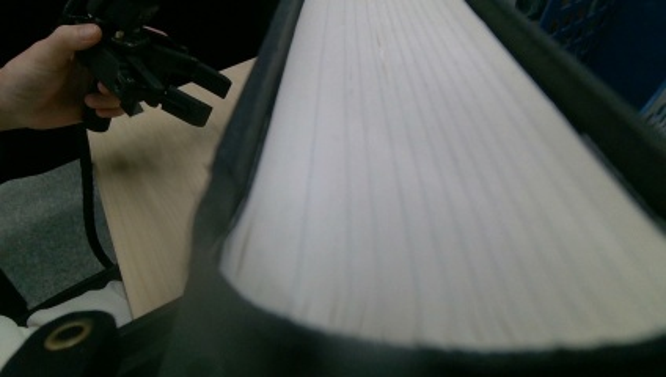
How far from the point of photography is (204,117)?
1.035ft

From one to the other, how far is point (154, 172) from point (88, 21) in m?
0.155

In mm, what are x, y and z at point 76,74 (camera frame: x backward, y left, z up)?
(-324, 245, 108)

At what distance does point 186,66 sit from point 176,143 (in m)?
0.099

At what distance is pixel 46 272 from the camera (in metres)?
1.183

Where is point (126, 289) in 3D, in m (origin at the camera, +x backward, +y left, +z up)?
(-0.273, 0.166, -0.082)

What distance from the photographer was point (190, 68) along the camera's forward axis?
1.194 feet

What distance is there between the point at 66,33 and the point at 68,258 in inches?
49.12

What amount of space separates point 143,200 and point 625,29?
1.607 feet

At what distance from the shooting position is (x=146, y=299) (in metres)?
0.264

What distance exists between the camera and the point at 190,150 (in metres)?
0.401

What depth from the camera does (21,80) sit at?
0.299 meters

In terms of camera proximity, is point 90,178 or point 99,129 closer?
point 99,129

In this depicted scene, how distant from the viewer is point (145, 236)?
12.27 inches

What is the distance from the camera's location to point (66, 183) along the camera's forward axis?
5.045ft

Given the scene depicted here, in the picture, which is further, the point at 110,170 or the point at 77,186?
the point at 77,186

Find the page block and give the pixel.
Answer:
(439, 173)

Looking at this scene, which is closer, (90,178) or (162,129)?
(90,178)
